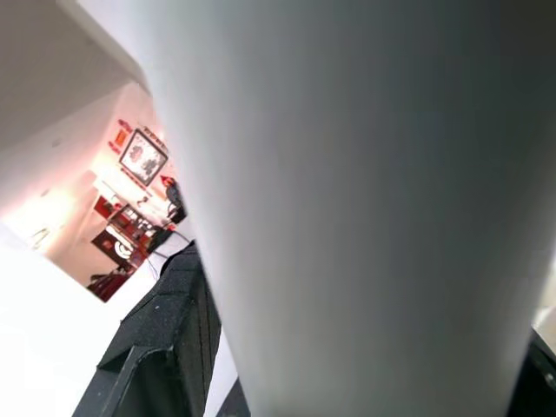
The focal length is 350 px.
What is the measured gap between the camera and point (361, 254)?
4.9 cm

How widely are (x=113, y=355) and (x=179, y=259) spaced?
0.087 ft

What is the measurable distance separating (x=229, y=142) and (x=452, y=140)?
2.9 centimetres

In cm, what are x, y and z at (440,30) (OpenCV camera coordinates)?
(1.9, -2.0, 4.0)

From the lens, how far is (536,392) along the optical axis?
2.45 inches

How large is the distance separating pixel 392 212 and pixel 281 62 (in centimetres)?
2.4

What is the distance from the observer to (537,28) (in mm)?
41

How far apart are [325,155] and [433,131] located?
0.014 metres

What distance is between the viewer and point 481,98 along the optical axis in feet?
0.139

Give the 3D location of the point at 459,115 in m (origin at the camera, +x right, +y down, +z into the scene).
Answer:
(0.022, -0.011, 0.043)

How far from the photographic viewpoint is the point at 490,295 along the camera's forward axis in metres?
0.053

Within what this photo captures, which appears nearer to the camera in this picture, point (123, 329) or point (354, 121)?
point (354, 121)

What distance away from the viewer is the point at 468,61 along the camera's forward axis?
0.041 metres

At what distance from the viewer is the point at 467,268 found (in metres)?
0.051

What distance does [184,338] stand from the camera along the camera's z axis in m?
0.064

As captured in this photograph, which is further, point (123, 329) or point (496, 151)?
point (123, 329)

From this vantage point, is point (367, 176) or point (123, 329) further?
point (123, 329)

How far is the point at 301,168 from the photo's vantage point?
0.153 ft

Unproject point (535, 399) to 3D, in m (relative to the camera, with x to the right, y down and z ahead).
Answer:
(0.046, 0.034, 0.062)
